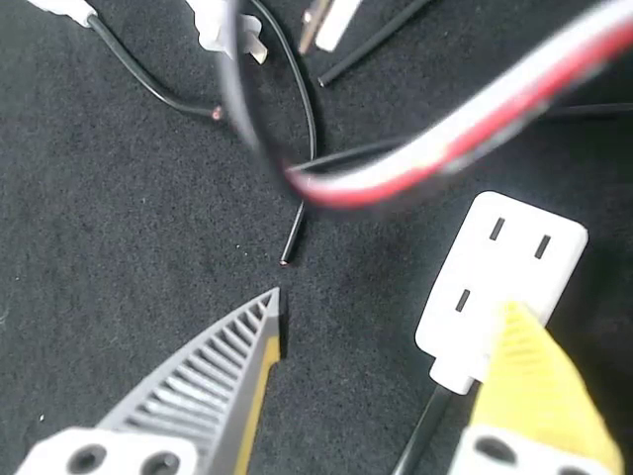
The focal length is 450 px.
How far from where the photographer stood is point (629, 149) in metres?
0.129

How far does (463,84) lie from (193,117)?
4.06 inches

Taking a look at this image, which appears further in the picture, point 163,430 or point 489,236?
point 489,236

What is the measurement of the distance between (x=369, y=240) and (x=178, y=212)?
0.257 feet

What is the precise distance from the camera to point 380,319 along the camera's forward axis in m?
0.148

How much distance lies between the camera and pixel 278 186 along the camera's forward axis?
16.4 cm

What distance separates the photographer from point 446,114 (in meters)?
0.147

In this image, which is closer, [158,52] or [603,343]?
[603,343]

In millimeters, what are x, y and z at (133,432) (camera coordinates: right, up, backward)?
(-30, -34, -77)

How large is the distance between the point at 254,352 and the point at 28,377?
0.152 meters

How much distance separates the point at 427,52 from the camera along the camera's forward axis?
0.152 m

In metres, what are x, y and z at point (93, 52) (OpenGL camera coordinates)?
(-0.096, 0.081, -0.205)

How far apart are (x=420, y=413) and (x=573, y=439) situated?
7.1 centimetres

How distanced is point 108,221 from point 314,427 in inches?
4.66

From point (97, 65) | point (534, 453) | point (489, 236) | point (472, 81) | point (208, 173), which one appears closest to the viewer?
point (534, 453)

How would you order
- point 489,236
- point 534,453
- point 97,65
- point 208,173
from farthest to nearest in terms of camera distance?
point 97,65, point 208,173, point 489,236, point 534,453

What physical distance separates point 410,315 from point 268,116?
0.292 feet

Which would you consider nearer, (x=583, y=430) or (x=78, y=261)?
(x=583, y=430)

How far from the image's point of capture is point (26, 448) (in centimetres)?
19.5

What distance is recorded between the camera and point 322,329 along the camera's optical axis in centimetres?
15.4

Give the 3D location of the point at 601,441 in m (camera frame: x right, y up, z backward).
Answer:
(0.048, -0.034, -0.072)

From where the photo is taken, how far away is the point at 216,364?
0.096 meters

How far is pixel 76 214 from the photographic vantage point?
0.651 ft
